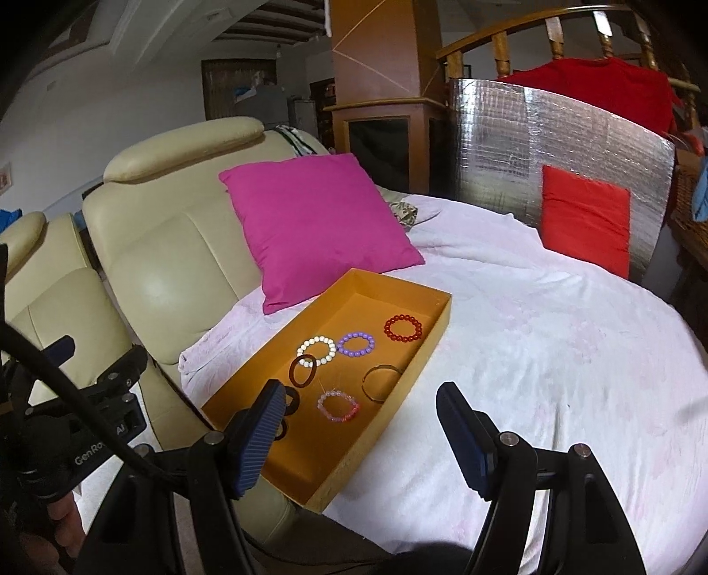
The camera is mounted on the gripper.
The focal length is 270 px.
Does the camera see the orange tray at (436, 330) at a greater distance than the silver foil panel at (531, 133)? No
